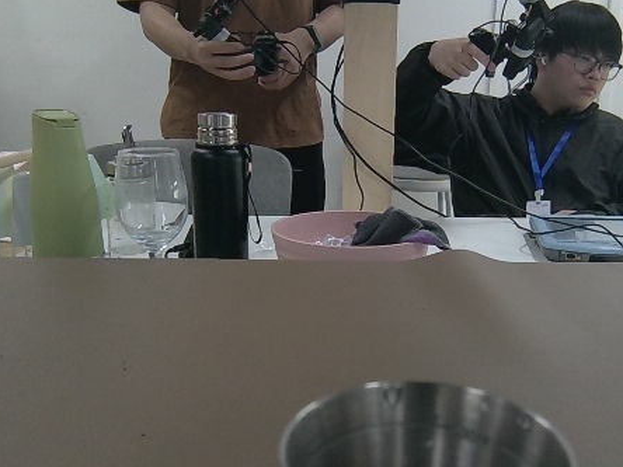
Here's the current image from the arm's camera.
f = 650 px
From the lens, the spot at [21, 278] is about 57.7 centimeters away.
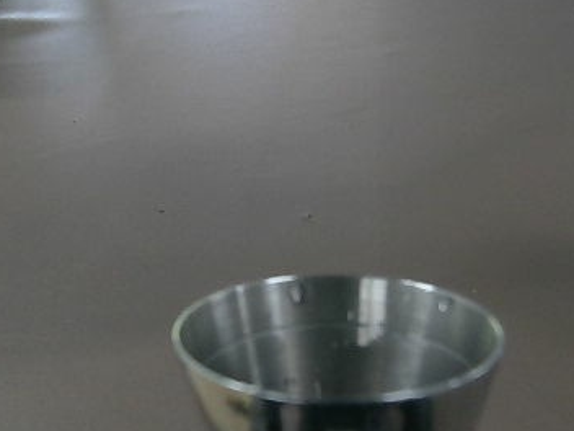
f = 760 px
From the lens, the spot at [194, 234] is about 45.3 centimeters away.
